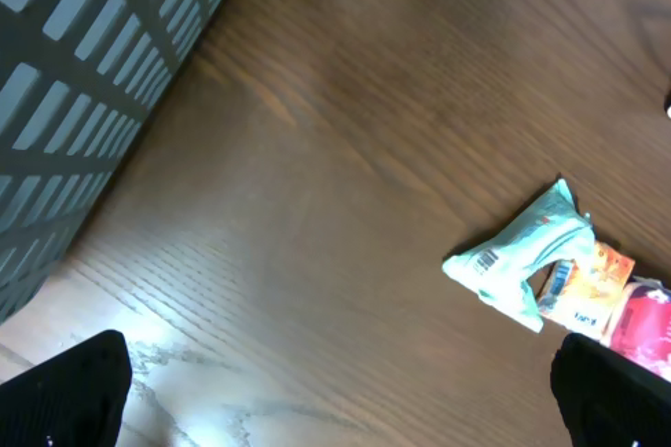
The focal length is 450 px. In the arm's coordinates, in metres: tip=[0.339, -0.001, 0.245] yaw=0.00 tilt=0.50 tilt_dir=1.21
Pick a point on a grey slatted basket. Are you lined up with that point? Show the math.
Grey slatted basket: at (19, 123)
Spot straight below the gripper: (274, 246)
Offset right in the image ≈ -0.093 m
Offset up in the image ≈ 0.059 m
Image right, in the arm's axes = (cos(yaw), sin(yaw)) = (cos(0.00), sin(0.00)) = (1.000, 0.000)
Image up, in the arm's axes = (-sin(yaw), cos(yaw)) = (0.000, 1.000)
Move = offset right * image right + offset up * image up = -0.093 * (1.000, 0.000) + 0.059 * (0.000, 1.000) = (-0.093, 0.059) m
Target = tip + move = (0.339, -0.001) + (-0.093, 0.059) = (0.246, 0.058) m
Length of the move = sqrt((-0.093)^2 + 0.059^2) = 0.110 m
Lined up (within 0.02 m)? 0.110 >= 0.02, so no
